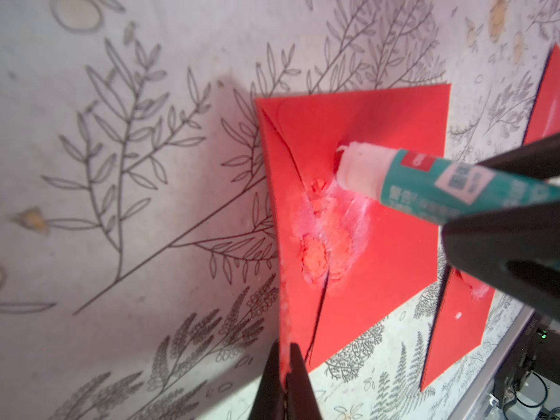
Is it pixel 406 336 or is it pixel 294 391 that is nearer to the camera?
pixel 294 391

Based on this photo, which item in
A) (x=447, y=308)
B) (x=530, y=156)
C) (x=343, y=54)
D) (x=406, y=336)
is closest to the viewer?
(x=530, y=156)

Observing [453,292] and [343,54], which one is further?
[453,292]

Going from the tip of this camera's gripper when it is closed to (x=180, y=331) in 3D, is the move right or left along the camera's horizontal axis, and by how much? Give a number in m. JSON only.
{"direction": "left", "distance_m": 0.035}

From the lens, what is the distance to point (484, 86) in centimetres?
13.2

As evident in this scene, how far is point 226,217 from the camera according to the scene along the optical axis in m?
0.07

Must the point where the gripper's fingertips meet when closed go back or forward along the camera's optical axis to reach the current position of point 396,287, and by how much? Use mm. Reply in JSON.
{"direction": "forward", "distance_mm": 32}

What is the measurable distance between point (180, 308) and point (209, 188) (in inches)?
1.36

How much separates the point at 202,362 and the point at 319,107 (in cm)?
8.8

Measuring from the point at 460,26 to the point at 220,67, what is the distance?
0.12 meters

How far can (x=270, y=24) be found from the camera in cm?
6.8

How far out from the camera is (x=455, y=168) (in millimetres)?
60

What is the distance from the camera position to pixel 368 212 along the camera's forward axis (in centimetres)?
9.9

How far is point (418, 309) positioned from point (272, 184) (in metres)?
0.13

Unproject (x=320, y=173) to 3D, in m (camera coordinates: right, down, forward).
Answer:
(0.015, -0.012, 0.084)

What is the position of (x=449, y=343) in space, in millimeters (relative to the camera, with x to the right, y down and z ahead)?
(138, 101, 179)

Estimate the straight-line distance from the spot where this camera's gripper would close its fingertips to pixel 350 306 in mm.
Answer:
33

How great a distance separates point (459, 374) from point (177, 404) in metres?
0.27

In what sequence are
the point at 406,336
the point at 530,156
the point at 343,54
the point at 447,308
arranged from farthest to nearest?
the point at 447,308 > the point at 406,336 > the point at 343,54 > the point at 530,156

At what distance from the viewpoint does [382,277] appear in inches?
4.59

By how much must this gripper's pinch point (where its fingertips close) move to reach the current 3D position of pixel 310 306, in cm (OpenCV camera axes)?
(0.7, -1.7, 0.0)

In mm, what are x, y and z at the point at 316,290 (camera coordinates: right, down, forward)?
(15, 31, 94)

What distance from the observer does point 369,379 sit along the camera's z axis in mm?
132

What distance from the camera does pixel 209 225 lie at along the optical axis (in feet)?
0.23

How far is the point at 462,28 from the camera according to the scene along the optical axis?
112 mm

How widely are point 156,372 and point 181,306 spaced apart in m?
0.02

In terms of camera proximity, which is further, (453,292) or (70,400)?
(453,292)
